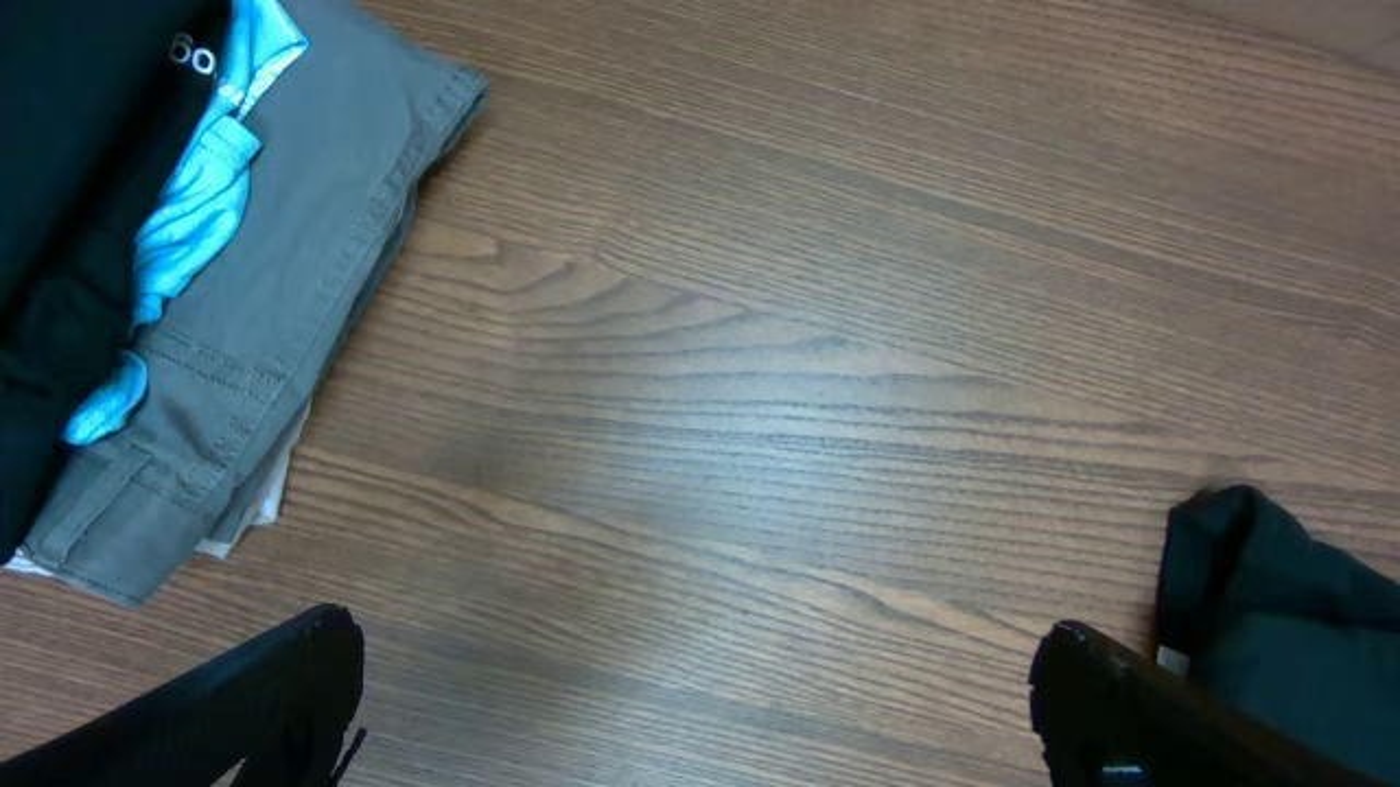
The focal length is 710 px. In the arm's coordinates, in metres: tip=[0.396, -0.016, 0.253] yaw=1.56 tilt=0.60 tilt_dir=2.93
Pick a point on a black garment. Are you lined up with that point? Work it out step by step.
Black garment: pixel (103, 99)
Spot straight below the gripper: (626, 530)
Offset right in the picture ≈ -0.182 m
Offset up in the picture ≈ 0.147 m
Picture right, in the arm's axes = (cos(yaw), sin(yaw)) = (cos(1.56), sin(1.56)) = (0.011, 1.000)
Picture up, in the arm's axes = (-sin(yaw), cos(yaw)) = (-1.000, 0.011)
Move = offset right · picture right + offset up · picture up = -0.182 · (0.011, 1.000) + 0.147 · (-1.000, 0.011) = (-0.149, -0.180) m
New position = tip + move = (0.396, -0.016) + (-0.149, -0.180) = (0.247, -0.196) m
Distance to move = √((-0.149)² + (-0.180)²) = 0.234 m
Lined up (within 0.02 m)? 0.234 ≥ 0.02, so no
